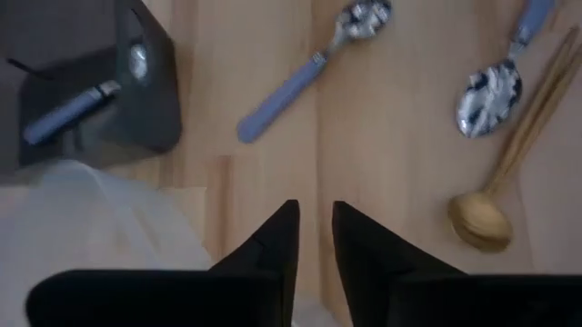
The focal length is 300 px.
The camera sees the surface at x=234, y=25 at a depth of 26.7 centimeters.
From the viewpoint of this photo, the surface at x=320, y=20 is 25.0 centimeters away.
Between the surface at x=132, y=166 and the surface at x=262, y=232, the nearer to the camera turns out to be the surface at x=262, y=232.
